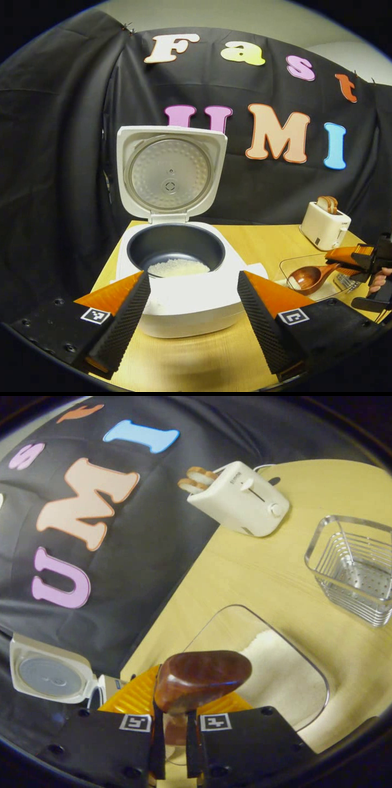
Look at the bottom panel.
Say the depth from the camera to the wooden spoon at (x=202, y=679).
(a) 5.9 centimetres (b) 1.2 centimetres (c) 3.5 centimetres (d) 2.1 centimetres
(a)
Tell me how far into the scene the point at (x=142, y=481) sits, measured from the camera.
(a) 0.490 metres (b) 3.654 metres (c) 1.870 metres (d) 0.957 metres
(a)
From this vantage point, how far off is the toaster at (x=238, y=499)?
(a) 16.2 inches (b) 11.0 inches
(b)
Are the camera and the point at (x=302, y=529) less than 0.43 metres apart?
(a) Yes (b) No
(a)
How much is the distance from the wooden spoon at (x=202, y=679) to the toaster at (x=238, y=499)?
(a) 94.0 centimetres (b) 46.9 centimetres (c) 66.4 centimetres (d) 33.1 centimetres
(d)
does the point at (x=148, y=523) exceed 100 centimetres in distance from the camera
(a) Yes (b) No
(b)
